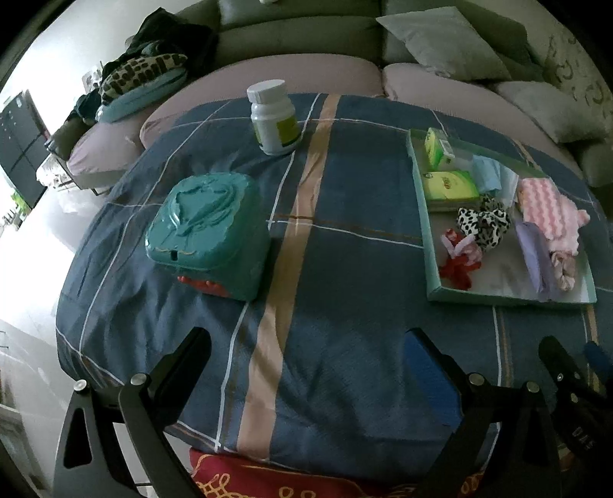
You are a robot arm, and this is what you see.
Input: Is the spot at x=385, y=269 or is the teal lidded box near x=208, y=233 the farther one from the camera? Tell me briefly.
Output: The spot at x=385, y=269.
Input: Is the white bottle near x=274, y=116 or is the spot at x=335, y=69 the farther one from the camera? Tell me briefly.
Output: The spot at x=335, y=69.
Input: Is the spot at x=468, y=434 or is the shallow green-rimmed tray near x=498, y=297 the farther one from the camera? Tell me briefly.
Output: The shallow green-rimmed tray near x=498, y=297.
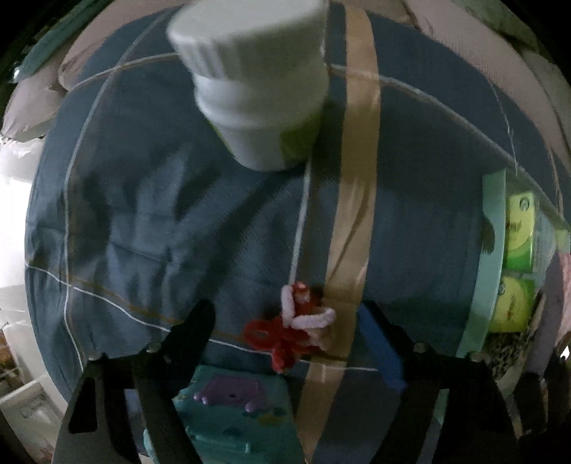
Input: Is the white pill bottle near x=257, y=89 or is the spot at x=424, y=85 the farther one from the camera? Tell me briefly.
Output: The spot at x=424, y=85.
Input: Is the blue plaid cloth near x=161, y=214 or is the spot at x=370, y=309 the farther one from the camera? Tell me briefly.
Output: The blue plaid cloth near x=161, y=214.
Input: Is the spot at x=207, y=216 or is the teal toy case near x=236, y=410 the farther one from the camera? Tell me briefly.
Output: The spot at x=207, y=216.
